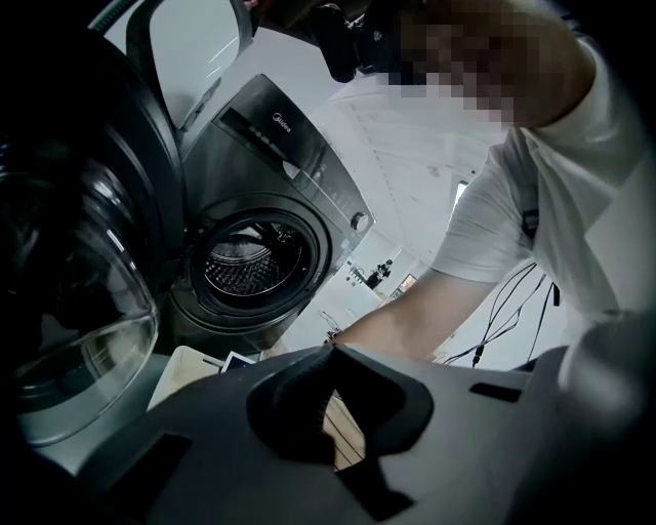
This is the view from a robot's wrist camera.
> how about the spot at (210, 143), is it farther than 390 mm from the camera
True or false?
false
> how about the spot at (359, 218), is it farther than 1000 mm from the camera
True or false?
false
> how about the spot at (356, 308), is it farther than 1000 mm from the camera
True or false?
true
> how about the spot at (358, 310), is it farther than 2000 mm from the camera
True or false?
true
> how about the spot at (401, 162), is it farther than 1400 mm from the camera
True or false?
true
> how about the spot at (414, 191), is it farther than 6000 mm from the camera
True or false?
false
